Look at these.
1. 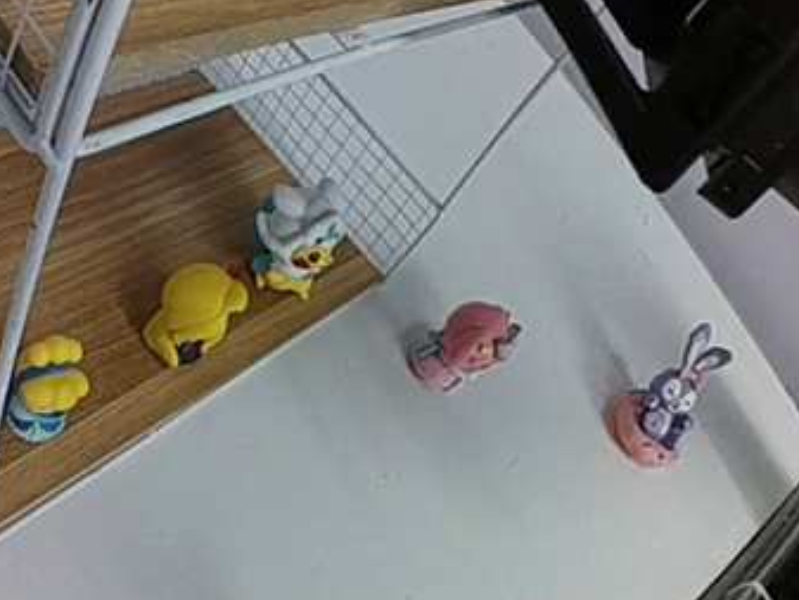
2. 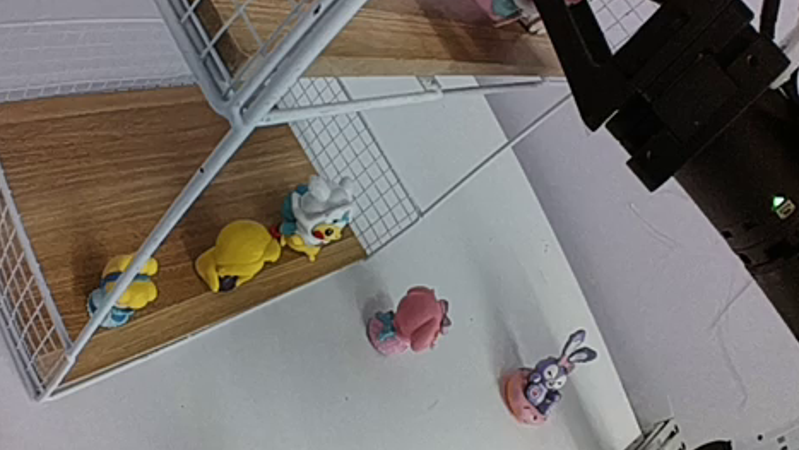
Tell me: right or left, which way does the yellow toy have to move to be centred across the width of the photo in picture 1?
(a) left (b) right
(b) right

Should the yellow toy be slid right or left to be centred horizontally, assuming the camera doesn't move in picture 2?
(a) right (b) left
(a) right

